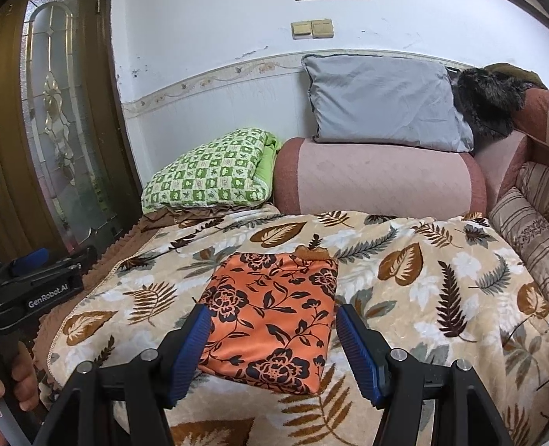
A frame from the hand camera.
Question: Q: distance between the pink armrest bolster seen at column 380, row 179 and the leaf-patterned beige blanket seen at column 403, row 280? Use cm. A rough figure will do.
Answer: 38 cm.

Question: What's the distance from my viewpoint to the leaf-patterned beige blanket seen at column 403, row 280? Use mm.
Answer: 448 mm.

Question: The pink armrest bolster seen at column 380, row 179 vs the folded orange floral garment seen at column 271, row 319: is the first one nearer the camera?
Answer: No.

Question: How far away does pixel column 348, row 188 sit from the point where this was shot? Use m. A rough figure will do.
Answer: 0.74 m.

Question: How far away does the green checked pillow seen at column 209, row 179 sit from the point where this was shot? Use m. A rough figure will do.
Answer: 0.78 m.

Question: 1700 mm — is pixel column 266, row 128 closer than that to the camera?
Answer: Yes.

